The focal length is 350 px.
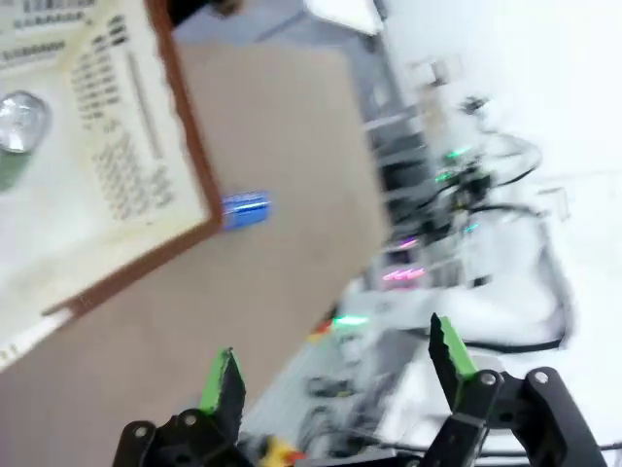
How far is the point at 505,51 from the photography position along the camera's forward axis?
99.54 inches

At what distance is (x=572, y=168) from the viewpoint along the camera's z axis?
2.44 meters

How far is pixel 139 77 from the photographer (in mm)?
257

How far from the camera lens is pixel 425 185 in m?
2.30

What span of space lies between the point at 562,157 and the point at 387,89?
6.102 ft

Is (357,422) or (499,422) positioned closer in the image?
(499,422)

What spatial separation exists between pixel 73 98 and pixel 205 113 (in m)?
0.22

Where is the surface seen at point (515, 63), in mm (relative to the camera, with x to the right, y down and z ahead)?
(1806, -1711, 2530)

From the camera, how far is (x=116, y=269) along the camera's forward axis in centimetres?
20.3

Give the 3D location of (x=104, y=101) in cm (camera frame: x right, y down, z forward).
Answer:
(-22.1, -15.5, 29.3)

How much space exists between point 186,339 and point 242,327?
0.382 feet

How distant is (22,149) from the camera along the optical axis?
27.2cm

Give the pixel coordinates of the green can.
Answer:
(15, 136)

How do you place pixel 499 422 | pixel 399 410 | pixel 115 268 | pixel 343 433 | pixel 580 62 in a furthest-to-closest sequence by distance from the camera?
pixel 580 62, pixel 399 410, pixel 343 433, pixel 115 268, pixel 499 422

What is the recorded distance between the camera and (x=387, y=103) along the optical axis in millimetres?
3351

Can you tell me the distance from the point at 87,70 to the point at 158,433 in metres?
0.38

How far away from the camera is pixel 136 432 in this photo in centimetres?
8.3

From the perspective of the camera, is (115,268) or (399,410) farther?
(399,410)
